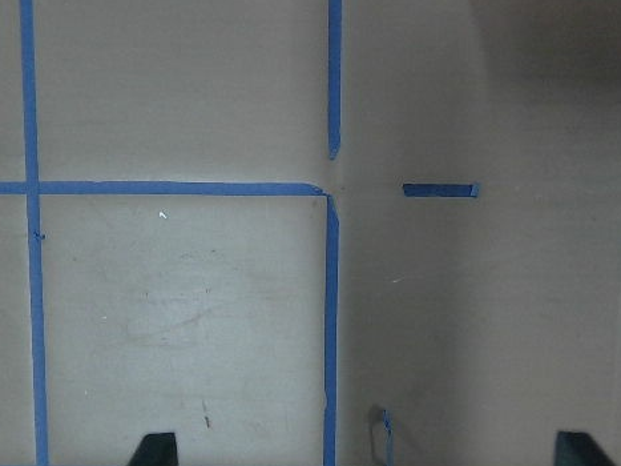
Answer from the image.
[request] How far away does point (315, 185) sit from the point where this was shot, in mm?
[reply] around 491 millimetres
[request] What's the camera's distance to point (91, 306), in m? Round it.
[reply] around 0.51 metres
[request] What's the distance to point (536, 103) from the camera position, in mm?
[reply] around 481 millimetres
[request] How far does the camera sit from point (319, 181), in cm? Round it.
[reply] around 49 centimetres
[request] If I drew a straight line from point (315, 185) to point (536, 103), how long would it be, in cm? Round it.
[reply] around 19 centimetres
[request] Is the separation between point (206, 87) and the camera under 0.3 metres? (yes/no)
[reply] no
